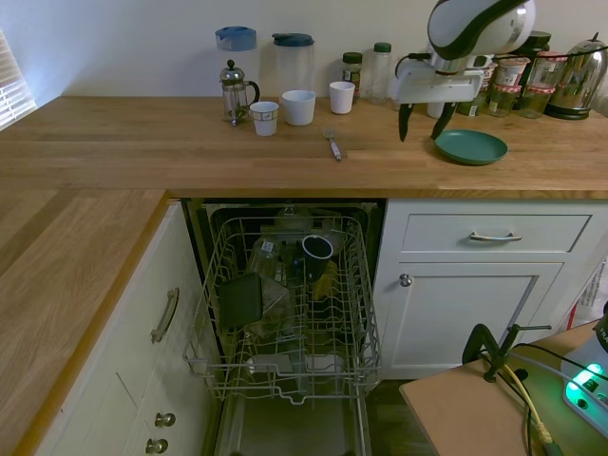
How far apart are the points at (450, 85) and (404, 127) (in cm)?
12.3
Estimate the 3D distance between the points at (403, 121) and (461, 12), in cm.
28.0
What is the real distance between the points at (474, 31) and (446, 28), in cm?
4.2
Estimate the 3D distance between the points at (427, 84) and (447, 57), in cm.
15.5
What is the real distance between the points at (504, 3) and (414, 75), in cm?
23.9
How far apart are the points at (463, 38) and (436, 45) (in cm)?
4.5
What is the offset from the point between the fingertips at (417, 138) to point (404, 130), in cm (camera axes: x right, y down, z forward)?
-4.1, -0.8, -3.9
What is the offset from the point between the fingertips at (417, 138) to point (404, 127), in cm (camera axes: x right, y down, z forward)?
-4.3, -1.3, -4.4
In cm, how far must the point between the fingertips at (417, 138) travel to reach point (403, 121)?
7.7
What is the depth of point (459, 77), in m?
0.775
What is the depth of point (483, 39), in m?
0.582
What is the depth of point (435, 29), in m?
0.594
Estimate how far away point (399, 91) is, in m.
0.759
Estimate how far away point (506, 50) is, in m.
0.642
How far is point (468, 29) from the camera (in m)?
0.559
